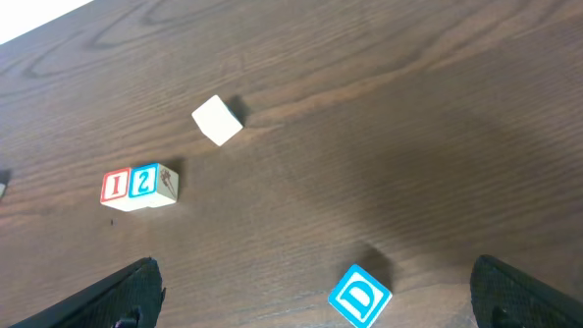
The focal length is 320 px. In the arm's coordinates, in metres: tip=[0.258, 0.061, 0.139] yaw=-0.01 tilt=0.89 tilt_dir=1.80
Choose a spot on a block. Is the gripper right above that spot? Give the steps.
Block: at (360, 296)
Going straight down, the gripper lands at: (366, 297)
Offset right in the picture ≈ -0.003 m
Offset up in the picture ≈ 0.001 m
Picture right, in the arm's axes = (cos(yaw), sin(yaw)) = (cos(-0.01), sin(-0.01)) = (1.000, -0.010)
Picture up, in the arm's axes = (-sin(yaw), cos(yaw)) = (0.010, 1.000)
Move = offset right * picture right + offset up * picture up = -0.003 * (1.000, -0.010) + 0.001 * (0.010, 1.000) = (-0.003, 0.001) m
Target = tip + move = (0.258, 0.061) + (-0.003, 0.001) = (0.255, 0.062) m
Distance to move = sqrt((-0.003)^2 + 0.001^2) = 0.003 m
Lined up (within 0.02 m)? 0.003 < 0.02, so yes
